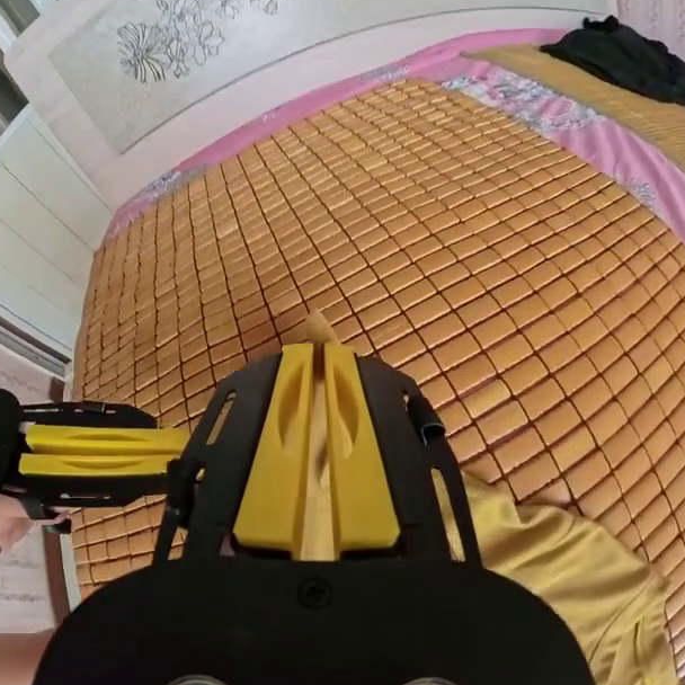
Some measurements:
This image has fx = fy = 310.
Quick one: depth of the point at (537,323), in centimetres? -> Its depth is about 23.1 cm.
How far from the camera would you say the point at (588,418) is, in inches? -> 7.5 in.
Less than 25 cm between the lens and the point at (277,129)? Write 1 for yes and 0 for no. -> 0
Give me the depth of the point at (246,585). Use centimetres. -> 4.3 cm or so.
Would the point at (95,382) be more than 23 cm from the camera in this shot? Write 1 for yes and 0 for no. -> 1
